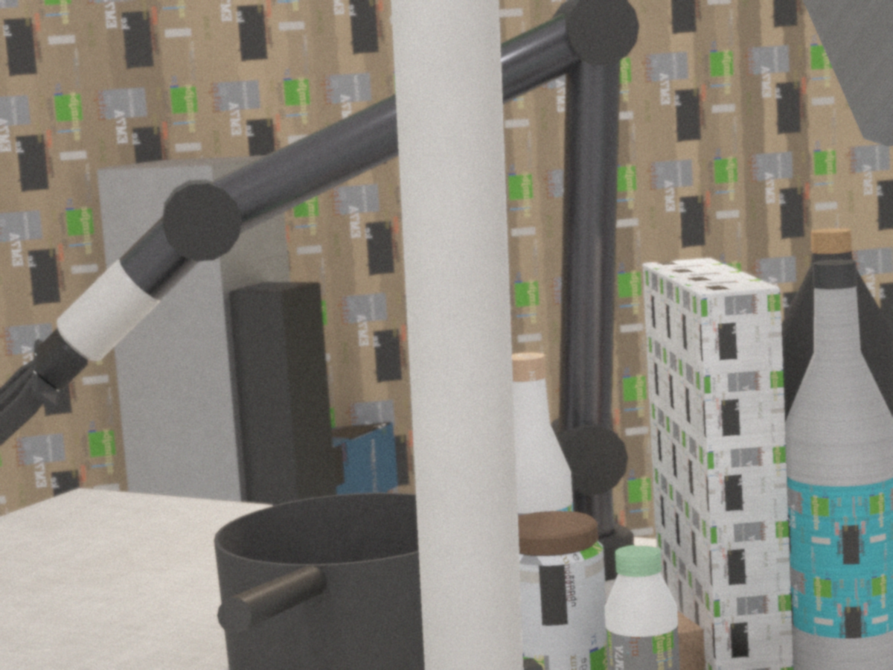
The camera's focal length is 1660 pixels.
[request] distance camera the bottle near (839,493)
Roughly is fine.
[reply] About 115 centimetres.
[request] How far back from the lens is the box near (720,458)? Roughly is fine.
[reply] About 117 centimetres.
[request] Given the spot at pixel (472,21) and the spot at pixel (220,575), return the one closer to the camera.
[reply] The spot at pixel (472,21).
